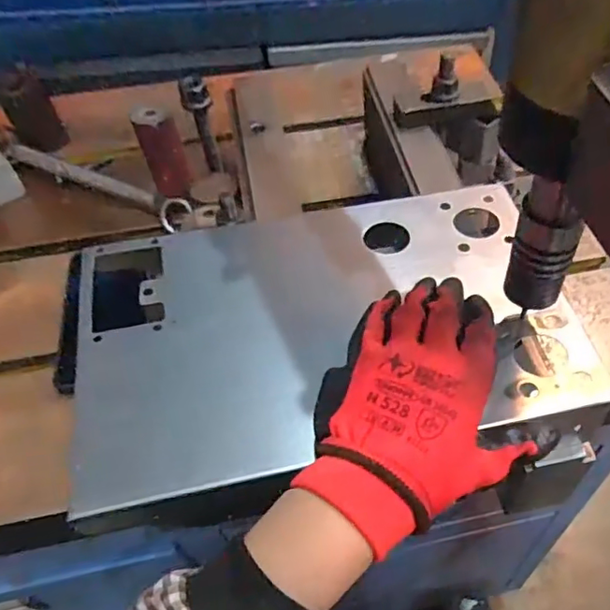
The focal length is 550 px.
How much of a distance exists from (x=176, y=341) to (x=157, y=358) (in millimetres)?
16

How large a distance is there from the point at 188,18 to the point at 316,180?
69.2 cm

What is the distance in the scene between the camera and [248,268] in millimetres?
391

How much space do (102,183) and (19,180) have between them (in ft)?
0.291

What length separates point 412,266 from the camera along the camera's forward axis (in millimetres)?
378

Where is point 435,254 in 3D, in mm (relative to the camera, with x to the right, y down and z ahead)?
(92, -32, 383)

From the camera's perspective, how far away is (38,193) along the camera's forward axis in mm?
700

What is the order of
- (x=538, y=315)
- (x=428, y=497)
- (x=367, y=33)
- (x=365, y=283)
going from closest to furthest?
(x=428, y=497) < (x=538, y=315) < (x=365, y=283) < (x=367, y=33)

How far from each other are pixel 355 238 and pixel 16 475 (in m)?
0.331

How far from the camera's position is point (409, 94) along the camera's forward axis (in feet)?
1.911

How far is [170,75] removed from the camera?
4.196 ft

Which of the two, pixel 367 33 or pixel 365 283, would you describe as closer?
pixel 365 283

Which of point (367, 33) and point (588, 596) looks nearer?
point (588, 596)

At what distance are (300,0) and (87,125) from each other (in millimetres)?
572

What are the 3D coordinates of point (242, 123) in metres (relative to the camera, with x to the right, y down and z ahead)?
(-0.053, -0.169, 0.613)

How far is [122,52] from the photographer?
1246 millimetres

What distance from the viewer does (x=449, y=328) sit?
0.290 m

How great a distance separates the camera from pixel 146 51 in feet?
4.123

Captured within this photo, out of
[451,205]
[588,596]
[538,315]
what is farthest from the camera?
[588,596]

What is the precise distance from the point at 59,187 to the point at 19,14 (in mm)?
605

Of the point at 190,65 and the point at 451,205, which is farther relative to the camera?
the point at 190,65

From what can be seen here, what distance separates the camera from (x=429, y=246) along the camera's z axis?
388 mm

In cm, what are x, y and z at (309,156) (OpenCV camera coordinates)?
(1.4, -16.2, 69.9)
